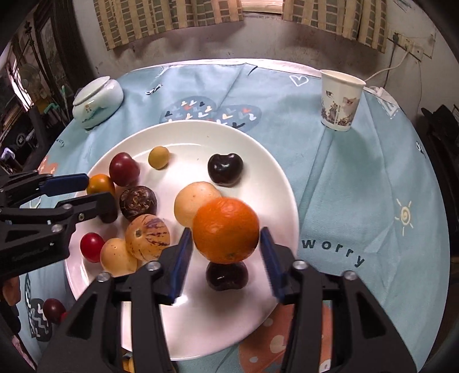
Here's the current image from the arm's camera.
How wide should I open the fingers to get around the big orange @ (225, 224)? About 42 mm across.
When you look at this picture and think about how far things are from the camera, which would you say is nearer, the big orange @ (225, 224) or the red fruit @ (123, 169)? The big orange is closest.
